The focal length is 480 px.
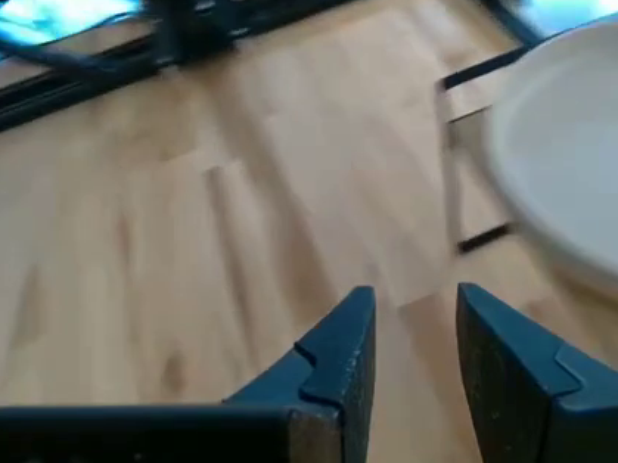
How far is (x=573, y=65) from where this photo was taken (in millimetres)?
275

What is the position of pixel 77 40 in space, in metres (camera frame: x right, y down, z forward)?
(-0.356, -0.298, 0.788)

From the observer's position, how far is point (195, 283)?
1.571ft

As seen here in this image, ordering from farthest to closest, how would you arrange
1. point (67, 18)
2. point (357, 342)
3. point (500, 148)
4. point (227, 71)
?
point (67, 18) → point (227, 71) → point (500, 148) → point (357, 342)

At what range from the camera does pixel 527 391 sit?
6.4 cm

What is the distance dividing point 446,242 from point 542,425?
0.383m

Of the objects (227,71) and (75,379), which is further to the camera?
(227,71)

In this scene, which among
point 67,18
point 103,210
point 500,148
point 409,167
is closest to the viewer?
point 500,148

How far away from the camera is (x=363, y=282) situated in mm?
430

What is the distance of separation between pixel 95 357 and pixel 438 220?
0.340 meters

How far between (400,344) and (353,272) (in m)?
0.082

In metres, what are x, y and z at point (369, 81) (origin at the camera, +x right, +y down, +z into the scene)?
(0.076, -0.184, 0.581)

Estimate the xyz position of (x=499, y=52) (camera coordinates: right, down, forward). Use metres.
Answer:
(0.232, -0.219, 0.554)

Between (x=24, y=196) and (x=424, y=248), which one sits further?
(x=24, y=196)

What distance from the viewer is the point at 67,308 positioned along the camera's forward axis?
1.648 feet

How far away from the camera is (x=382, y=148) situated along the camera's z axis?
1.689ft

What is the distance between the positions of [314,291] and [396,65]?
1.044 ft

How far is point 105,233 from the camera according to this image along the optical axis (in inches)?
21.59

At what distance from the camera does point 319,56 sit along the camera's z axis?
0.635m

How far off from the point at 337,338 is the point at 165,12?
0.665 metres

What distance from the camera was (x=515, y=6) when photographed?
582 millimetres

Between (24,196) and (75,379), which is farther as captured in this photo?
(24,196)

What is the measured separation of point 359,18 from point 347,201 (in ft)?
1.061
